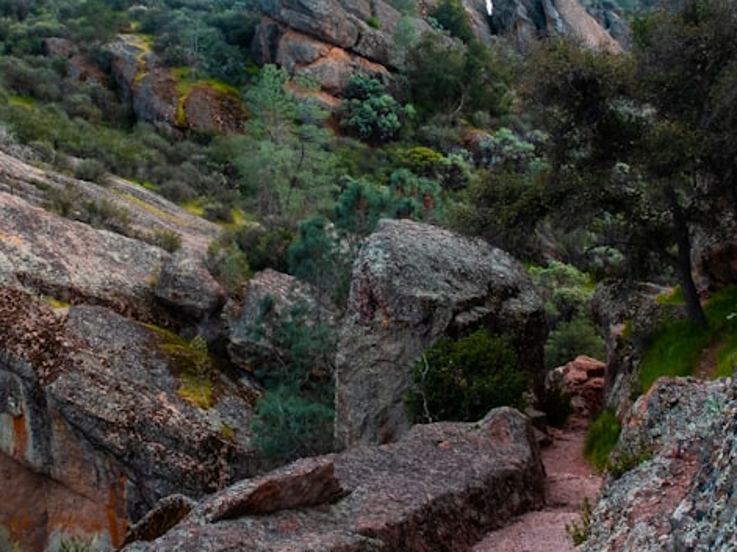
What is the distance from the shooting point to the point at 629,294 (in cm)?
1858

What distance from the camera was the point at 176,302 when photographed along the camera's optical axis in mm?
20076

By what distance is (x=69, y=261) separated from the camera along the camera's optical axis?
64.2 feet

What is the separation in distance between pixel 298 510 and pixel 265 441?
7.60 metres

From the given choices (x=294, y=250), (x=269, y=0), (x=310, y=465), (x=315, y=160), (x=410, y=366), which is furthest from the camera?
(x=269, y=0)

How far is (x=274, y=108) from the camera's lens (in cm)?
4318

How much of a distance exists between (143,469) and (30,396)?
9.15 feet

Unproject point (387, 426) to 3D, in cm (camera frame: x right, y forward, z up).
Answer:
(32, 1540, -260)

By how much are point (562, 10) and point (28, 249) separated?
5960cm

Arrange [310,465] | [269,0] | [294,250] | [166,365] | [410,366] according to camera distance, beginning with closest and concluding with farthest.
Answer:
[310,465]
[410,366]
[166,365]
[294,250]
[269,0]

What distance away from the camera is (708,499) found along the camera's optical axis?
10.4 ft

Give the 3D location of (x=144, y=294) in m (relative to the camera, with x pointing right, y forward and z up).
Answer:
(-5.23, 20.16, -0.41)

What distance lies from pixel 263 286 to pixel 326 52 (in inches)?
1397

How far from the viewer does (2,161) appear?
23963mm

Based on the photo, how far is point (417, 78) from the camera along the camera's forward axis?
54.0 m

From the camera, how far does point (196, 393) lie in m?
18.2

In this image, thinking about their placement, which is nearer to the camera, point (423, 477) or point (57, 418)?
point (423, 477)

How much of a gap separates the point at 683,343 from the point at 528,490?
573 centimetres

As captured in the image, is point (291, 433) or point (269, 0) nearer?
point (291, 433)

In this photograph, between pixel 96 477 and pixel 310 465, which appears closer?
pixel 310 465

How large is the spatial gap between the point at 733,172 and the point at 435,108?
131 feet

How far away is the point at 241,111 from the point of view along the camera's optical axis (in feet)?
158

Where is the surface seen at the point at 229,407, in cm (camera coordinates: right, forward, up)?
(-292, 1827, -271)
